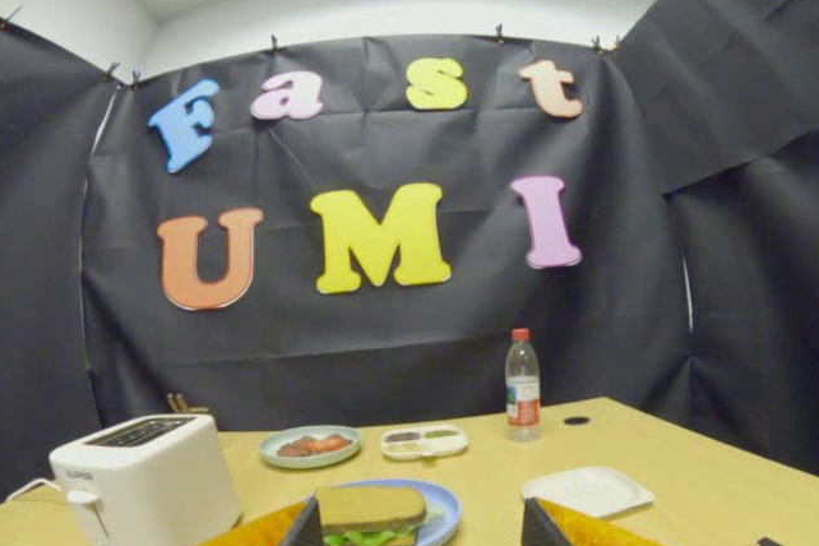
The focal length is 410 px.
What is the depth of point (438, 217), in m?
1.096
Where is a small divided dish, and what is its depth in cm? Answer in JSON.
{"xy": [424, 442], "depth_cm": 74.0}
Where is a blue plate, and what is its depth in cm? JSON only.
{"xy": [433, 535], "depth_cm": 38.6}
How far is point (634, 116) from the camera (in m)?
1.099
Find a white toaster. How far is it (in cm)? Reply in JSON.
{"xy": [147, 486], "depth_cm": 26.6}
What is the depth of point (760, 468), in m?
0.403
